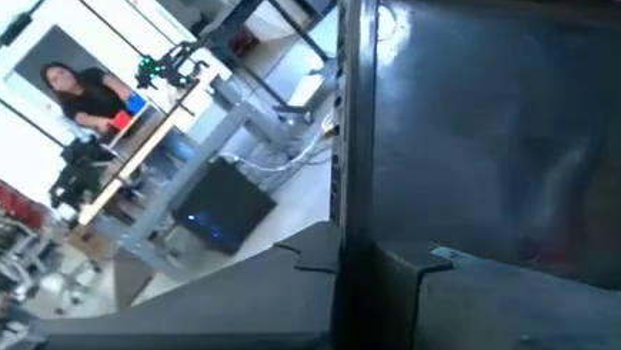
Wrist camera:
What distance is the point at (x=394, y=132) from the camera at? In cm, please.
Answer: 16.6cm
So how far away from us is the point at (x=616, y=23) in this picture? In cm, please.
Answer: 18.1cm
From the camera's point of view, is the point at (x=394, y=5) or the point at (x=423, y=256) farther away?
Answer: The point at (x=394, y=5)
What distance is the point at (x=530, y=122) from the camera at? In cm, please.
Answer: 17.7cm
